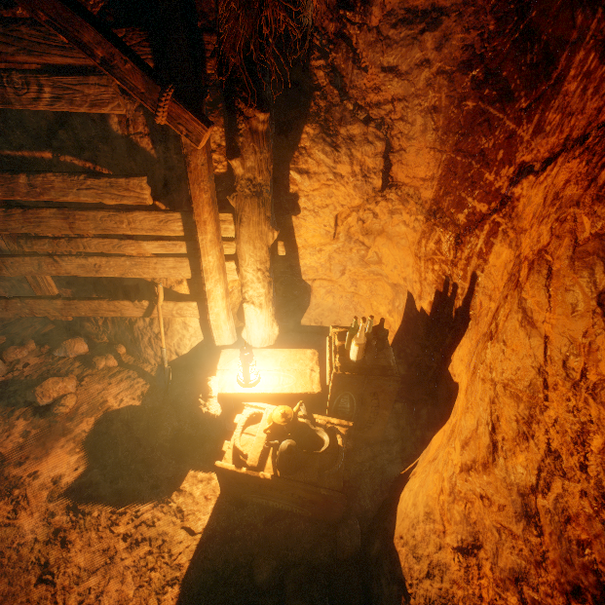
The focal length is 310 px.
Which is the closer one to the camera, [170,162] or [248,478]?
[248,478]

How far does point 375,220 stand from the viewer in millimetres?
3297

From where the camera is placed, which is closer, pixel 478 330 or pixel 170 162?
pixel 478 330

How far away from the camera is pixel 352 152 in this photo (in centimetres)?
291

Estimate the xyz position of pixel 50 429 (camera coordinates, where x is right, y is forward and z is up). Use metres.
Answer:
(-2.71, 3.32, -1.36)

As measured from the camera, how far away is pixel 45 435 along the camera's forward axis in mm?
3215

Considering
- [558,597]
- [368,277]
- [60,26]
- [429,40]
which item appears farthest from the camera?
[368,277]

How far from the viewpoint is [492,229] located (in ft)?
6.60

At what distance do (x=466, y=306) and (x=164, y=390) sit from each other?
3298mm

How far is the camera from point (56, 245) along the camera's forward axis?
302 centimetres

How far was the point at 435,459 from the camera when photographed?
2254 mm

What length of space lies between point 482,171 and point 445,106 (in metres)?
0.68

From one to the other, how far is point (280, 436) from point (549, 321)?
219 centimetres

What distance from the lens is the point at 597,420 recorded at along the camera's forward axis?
3.37 ft

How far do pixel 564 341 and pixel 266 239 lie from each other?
2231mm

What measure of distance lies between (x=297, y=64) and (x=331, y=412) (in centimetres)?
310

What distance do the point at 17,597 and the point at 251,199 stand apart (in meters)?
3.35

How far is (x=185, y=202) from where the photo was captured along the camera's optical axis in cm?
296

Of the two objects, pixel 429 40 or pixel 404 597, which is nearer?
pixel 404 597

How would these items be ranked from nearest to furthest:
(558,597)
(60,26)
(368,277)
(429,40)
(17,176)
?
1. (558,597)
2. (60,26)
3. (429,40)
4. (17,176)
5. (368,277)

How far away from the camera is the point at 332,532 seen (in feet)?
8.50

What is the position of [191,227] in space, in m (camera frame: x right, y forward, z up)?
(-1.06, 2.95, 0.71)

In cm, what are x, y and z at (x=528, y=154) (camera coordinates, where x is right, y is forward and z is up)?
(124, 172, 81)
